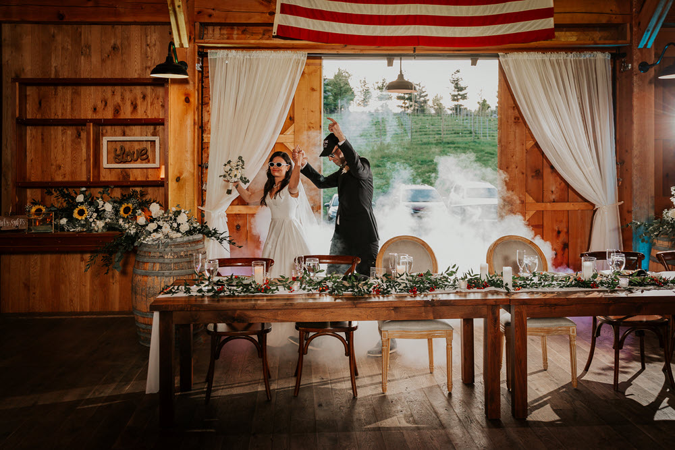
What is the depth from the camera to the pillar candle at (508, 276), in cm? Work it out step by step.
Edge pixels: (509, 266), (510, 289)
Real size across the view ~ 13.7 cm
Apparent size = sqrt((510 - 509)**2 + (289 - 266)**2) = 23 px
Focal length ~ 520 px
Distance from the camera = focal length * real size / apparent size = 520 * 13.7 / 23 = 309.7 cm
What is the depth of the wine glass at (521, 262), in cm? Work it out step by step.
Edge pixels: (521, 249), (519, 272)
Real size across the view ~ 15.4 cm
Apparent size = sqrt((521 - 519)**2 + (272 - 249)**2) = 23 px
Distance from the camera = focal length * real size / apparent size = 520 * 15.4 / 23 = 348.2 cm
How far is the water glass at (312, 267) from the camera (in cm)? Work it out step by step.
Edge pixels: (312, 257), (312, 278)
Real size across the view ~ 12.2 cm
Apparent size = 278 - 257 = 21 px
Distance from the camera = focal length * real size / apparent size = 520 * 12.2 / 21 = 302.1 cm
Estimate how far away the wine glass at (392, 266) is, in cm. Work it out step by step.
Edge pixels: (393, 252), (393, 276)
Real size across the view ~ 14.6 cm
Apparent size = 276 - 252 = 24 px
Distance from the camera = focal length * real size / apparent size = 520 * 14.6 / 24 = 316.3 cm
